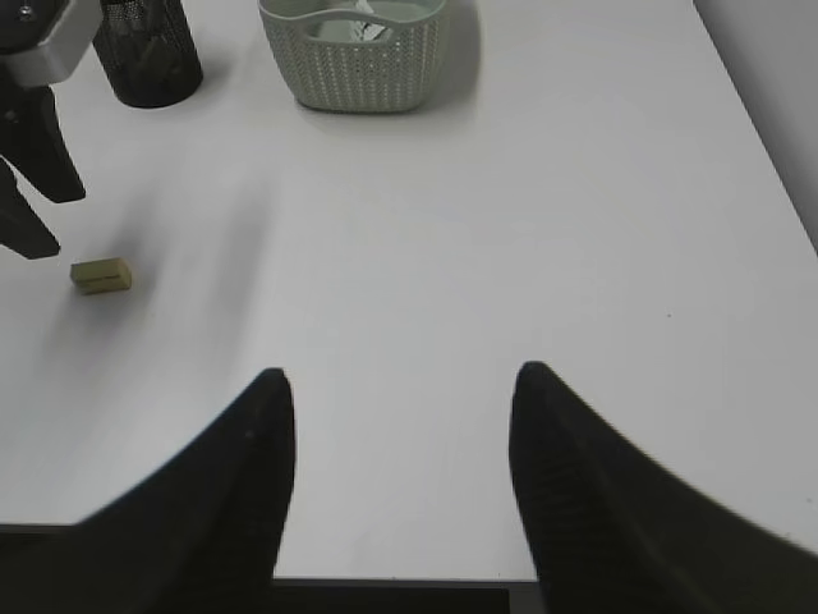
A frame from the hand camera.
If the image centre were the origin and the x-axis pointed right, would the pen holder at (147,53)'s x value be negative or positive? negative
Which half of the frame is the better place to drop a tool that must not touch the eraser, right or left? right
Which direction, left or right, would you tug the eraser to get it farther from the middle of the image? left
